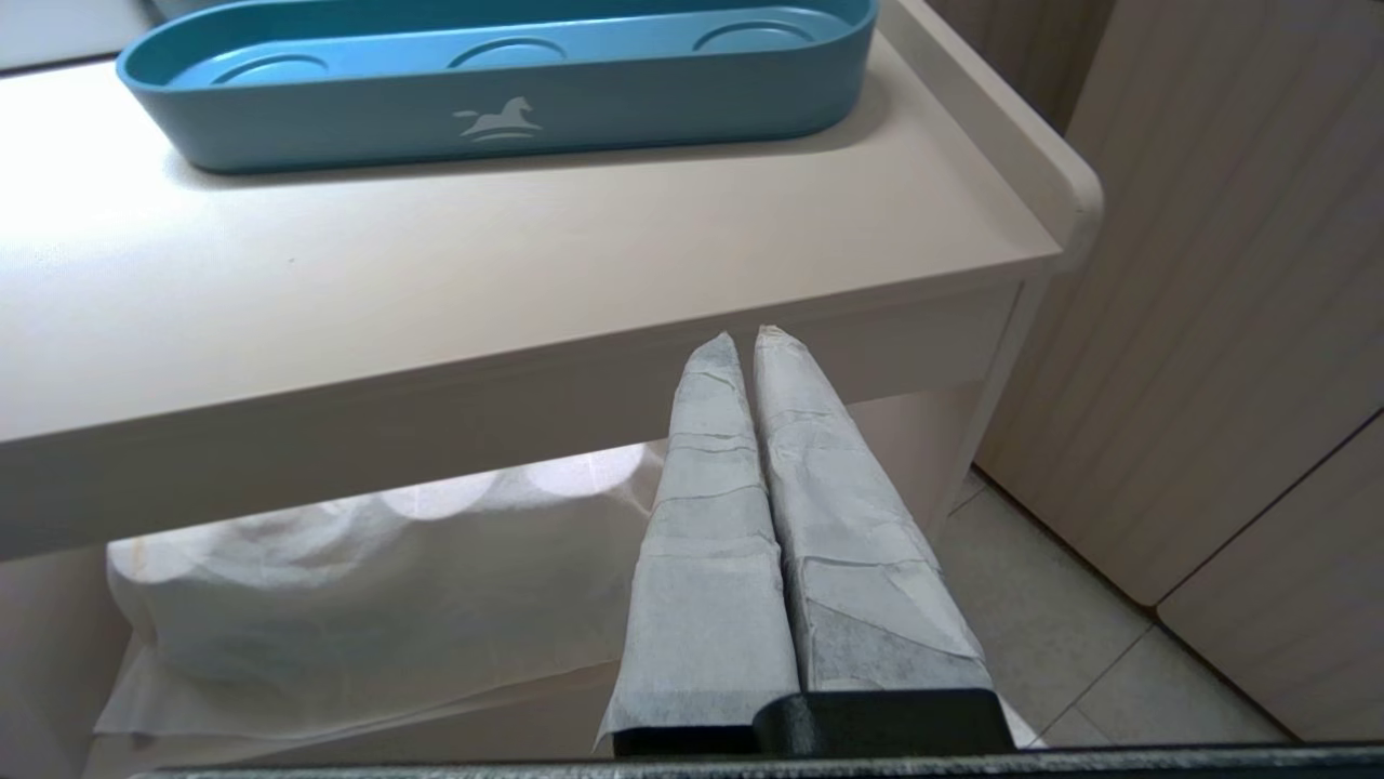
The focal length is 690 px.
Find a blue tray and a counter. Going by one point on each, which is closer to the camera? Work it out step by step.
Blue tray: pixel (323, 120), depth ≈ 37.5 cm
Counter: pixel (433, 292), depth ≈ 32.5 cm
Comparison: 32.5 < 37.5
Closer to the camera: counter
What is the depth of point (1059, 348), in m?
0.947
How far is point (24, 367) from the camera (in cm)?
30.9
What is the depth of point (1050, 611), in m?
1.098
